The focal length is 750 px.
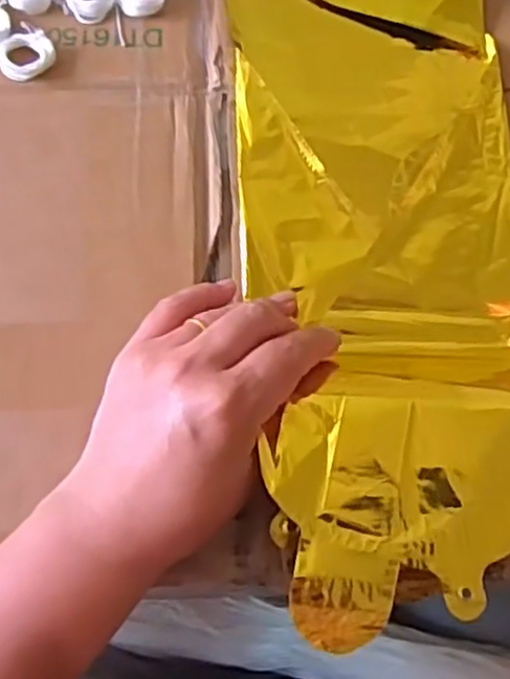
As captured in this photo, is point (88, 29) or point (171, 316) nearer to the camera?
point (171, 316)

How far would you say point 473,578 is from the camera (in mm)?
302

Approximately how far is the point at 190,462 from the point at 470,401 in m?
0.12

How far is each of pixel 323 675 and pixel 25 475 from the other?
279 millimetres

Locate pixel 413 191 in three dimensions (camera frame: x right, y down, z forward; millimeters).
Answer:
(82, -77, 375)

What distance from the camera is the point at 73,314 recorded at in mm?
369

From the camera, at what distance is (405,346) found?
358 millimetres

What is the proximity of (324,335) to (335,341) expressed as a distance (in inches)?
0.43

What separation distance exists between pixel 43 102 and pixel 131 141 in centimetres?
5.3

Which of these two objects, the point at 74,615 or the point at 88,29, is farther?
the point at 88,29

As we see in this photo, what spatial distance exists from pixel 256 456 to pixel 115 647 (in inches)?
9.45

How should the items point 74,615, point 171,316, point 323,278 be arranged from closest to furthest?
point 74,615 → point 171,316 → point 323,278

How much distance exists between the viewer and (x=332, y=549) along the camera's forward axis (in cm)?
30.0

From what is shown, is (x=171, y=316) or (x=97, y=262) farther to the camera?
(x=97, y=262)

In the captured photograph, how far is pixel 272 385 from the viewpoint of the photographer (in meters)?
0.30

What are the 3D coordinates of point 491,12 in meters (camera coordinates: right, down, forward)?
(0.137, -0.189, 0.408)

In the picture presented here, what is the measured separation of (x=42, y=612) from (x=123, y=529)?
40 mm

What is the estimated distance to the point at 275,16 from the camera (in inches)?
15.84

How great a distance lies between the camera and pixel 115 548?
29.1 centimetres

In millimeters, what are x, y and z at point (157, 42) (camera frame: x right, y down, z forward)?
(-55, -168, 404)

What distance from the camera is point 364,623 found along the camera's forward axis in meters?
0.30

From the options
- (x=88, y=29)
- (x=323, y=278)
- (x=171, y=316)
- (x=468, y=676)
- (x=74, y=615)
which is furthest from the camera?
(x=468, y=676)

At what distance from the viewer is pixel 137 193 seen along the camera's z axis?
14.91 inches
